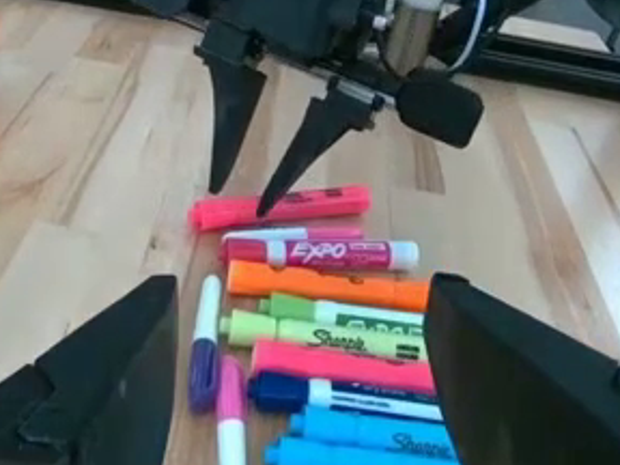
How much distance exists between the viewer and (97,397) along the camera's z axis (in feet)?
0.218

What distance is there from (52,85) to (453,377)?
1.640 feet

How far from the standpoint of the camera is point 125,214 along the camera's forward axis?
427 mm

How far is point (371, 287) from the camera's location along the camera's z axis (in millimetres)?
396

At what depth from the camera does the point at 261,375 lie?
334 mm

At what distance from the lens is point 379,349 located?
14.27 inches

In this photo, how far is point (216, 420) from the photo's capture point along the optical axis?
1.073 ft

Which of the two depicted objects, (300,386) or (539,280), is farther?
(539,280)

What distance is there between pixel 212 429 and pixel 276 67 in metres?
0.384

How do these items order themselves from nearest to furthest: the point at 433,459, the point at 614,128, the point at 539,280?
the point at 433,459 → the point at 539,280 → the point at 614,128

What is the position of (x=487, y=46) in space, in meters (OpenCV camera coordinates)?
(0.176, -0.187, 0.707)

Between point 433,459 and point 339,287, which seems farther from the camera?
point 339,287

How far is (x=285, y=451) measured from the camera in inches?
12.09

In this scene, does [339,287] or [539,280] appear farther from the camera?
[539,280]

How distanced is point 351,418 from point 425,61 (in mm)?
393

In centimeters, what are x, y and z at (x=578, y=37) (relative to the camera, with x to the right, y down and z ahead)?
(29.7, -21.8, 79.5)

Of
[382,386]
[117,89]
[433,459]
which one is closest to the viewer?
[433,459]

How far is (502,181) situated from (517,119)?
114 mm

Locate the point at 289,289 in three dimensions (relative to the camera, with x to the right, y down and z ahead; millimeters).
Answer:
(-12, 31, 386)

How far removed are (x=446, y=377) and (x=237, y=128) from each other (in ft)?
0.904

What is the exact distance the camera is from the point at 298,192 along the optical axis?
45.4 centimetres

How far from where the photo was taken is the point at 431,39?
65.9cm

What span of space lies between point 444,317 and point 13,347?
0.287 meters
